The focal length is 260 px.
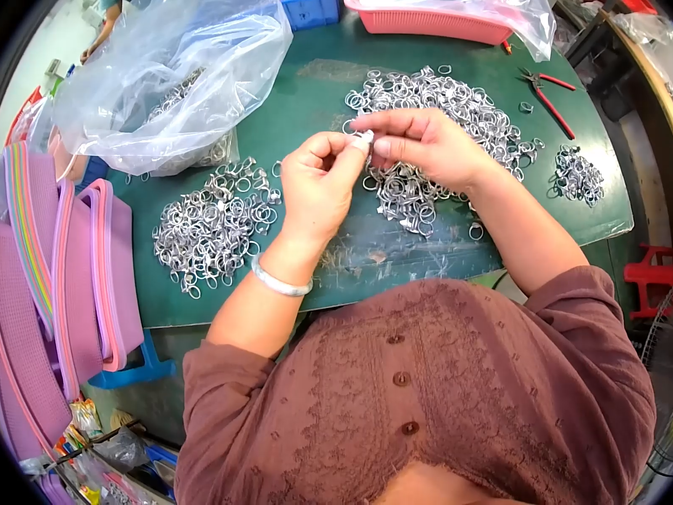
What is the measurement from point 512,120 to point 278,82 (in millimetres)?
359

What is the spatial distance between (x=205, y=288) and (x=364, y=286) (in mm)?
215

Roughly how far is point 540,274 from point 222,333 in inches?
13.62

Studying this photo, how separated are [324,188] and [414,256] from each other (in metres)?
0.145

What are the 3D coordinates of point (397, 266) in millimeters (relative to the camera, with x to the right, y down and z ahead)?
(70, 17, 294)

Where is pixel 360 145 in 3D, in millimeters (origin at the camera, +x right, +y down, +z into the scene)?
(20, -93, 210)

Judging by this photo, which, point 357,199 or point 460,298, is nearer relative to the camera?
point 460,298

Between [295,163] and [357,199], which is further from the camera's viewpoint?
[357,199]

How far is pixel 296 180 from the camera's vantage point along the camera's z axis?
0.206m

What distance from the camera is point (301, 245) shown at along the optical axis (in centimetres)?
22.2

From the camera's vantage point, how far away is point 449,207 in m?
0.288

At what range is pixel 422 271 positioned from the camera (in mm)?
289

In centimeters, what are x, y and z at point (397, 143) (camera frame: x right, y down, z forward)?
(5.3, -9.6, 20.8)

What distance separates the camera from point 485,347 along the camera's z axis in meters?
0.170

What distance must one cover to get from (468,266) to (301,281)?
0.195 metres

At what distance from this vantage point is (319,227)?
0.214 meters

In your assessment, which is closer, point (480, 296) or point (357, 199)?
point (480, 296)

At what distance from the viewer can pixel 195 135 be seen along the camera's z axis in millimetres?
191

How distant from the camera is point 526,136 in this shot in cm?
26.8

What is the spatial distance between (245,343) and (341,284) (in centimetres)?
12.8

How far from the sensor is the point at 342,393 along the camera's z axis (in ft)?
0.573
